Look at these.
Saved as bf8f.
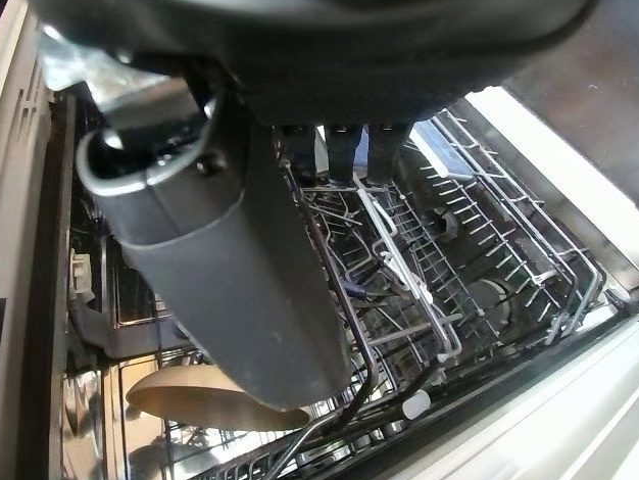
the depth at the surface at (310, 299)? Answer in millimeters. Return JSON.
{"value_mm": 75}
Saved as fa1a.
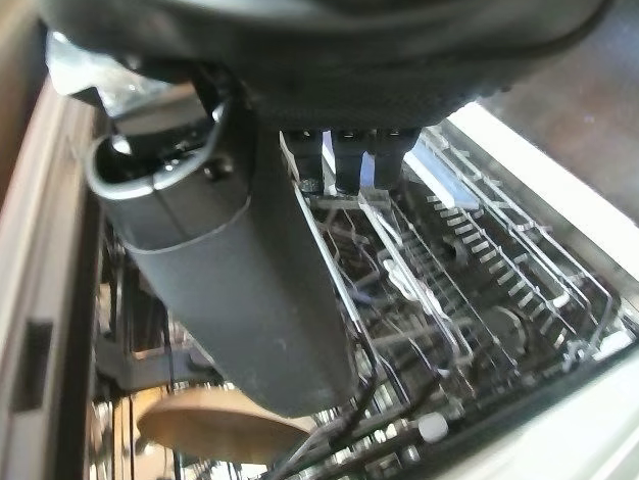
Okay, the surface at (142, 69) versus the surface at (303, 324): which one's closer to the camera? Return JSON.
{"value": "surface at (142, 69)"}
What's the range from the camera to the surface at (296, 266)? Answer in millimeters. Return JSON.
{"value_mm": 67}
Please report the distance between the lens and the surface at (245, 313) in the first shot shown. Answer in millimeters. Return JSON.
{"value_mm": 64}
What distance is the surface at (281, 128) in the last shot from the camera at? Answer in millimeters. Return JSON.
{"value_mm": 75}
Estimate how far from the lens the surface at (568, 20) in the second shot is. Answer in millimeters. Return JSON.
{"value_mm": 46}
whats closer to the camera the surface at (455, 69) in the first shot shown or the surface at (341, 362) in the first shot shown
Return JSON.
{"value": "surface at (455, 69) in the first shot shown"}
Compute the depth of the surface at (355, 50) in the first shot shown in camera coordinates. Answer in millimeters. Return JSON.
{"value_mm": 51}
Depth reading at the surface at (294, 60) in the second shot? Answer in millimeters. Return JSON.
{"value_mm": 49}
